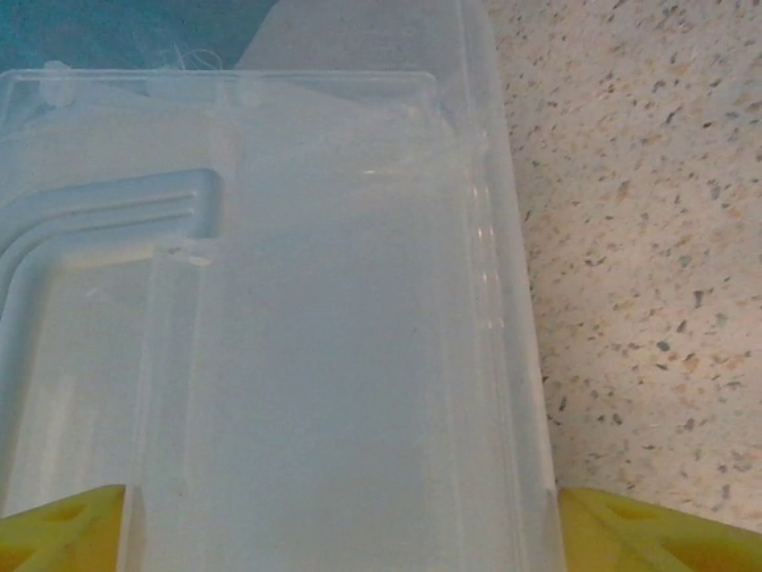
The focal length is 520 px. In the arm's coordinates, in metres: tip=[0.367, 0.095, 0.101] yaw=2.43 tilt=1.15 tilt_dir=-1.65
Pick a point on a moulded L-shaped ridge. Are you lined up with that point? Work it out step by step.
Moulded L-shaped ridge: pixel (49, 265)
Where the gripper would land if it went straight down: (614, 516)
Error right in the picture: about -0.145 m
Error up in the picture: about 0.099 m
Picture right, in the arm's axes = (cos(yaw), sin(yaw)) = (cos(2.43), sin(2.43)) = (-0.757, 0.653)
Picture up, in the arm's axes = (-sin(yaw), cos(yaw)) = (-0.653, -0.757)
Move = error right * picture right + error up * picture up = -0.145 * (-0.757, 0.653) + 0.099 * (-0.653, -0.757) = (0.045, -0.170) m
Goal = tip + move = (0.367, 0.095) + (0.045, -0.170) = (0.412, -0.075) m
Distance to move = sqrt(0.045^2 + (-0.170)^2) = 0.176 m
Lined up (within 0.02 m)? 0.176 >= 0.02, so no
